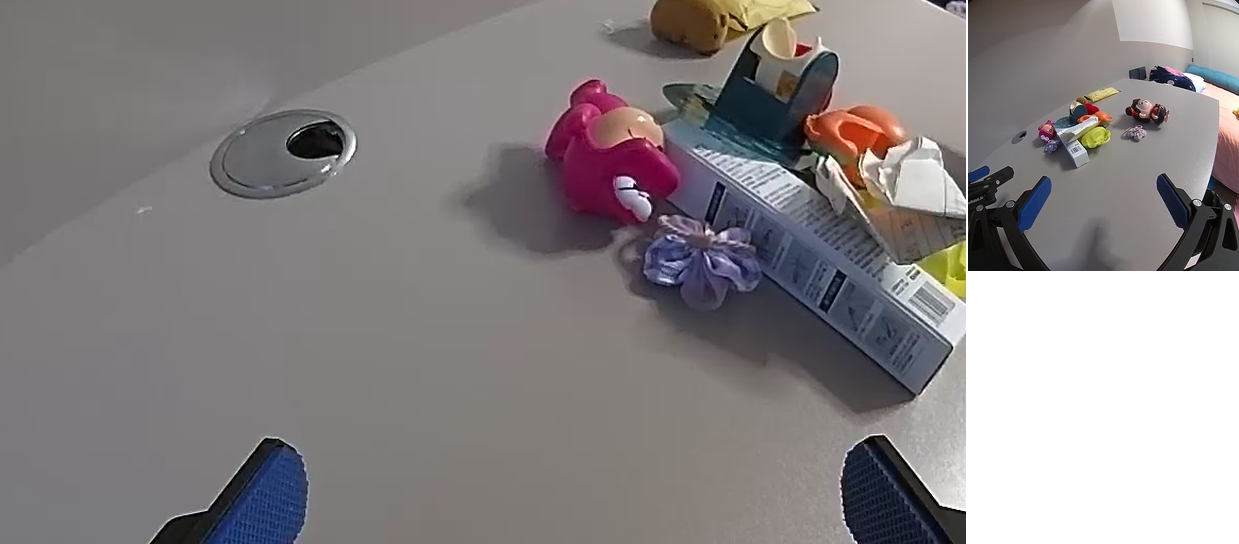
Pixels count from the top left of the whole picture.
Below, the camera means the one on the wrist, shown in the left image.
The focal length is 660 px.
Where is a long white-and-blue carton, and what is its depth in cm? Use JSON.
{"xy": [831, 247], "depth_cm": 21.6}
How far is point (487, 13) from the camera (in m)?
0.375
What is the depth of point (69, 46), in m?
0.186
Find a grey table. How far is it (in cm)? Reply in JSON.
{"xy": [469, 453], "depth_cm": 17.9}
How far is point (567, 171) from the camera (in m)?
0.244
